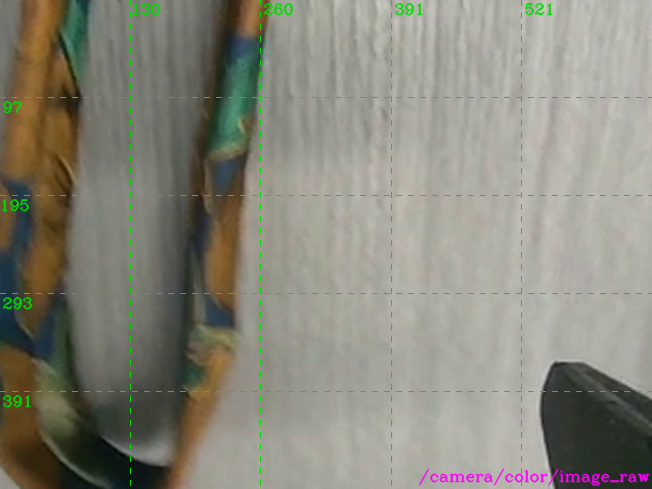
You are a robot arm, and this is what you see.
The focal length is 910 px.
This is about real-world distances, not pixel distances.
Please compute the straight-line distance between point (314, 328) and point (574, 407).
102 mm
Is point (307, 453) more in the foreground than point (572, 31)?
no
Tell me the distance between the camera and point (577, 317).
241 mm
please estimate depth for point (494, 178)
222 mm
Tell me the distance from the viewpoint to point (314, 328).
231 mm
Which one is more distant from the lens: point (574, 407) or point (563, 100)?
point (563, 100)
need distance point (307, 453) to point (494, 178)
89 mm
